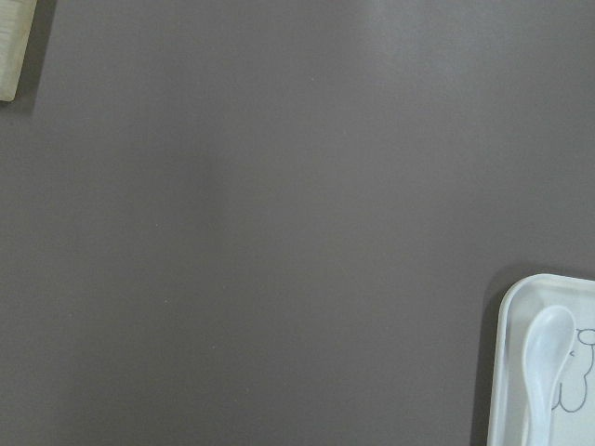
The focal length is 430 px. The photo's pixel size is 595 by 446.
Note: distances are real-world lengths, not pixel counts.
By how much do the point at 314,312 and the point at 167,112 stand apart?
6.84 inches

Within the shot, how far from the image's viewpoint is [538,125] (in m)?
0.341

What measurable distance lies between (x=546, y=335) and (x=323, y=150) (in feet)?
0.680

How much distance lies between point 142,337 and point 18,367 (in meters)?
0.078

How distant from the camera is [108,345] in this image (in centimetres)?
28.3

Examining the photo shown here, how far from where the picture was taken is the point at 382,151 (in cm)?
32.1

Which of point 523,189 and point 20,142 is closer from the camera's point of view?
point 20,142

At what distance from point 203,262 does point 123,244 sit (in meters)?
0.054

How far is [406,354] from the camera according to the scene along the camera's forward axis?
30.9 centimetres

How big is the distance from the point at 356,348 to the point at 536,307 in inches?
5.54

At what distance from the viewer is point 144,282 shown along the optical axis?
0.290m

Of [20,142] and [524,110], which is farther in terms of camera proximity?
[524,110]

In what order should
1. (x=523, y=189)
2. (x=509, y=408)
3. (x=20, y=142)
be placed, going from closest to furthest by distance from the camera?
1. (x=20, y=142)
2. (x=509, y=408)
3. (x=523, y=189)

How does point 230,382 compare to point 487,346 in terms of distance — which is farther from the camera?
point 487,346

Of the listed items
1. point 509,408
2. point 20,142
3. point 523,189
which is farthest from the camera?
point 523,189

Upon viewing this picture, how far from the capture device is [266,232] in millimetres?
304

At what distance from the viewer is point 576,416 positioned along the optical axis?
0.319 m

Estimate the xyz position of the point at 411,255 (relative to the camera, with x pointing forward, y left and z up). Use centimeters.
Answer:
(31.6, -8.3, -2.2)

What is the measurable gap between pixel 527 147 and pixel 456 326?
15.1 centimetres

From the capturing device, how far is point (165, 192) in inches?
11.72

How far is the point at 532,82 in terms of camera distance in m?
0.344

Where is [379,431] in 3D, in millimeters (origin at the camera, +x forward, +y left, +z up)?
(300, -57, -143)

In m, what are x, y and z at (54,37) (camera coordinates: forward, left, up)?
(0.298, 0.169, 0.130)
